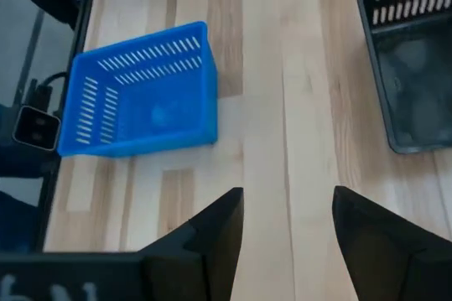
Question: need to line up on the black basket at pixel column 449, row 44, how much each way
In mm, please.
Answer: Right: 159 mm and up: 61 mm.

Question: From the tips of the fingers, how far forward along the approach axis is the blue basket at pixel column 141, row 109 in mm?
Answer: 221 mm.

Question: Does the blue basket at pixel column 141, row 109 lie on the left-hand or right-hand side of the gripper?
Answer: Left.

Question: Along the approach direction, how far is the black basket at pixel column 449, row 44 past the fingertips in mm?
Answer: 167 mm.

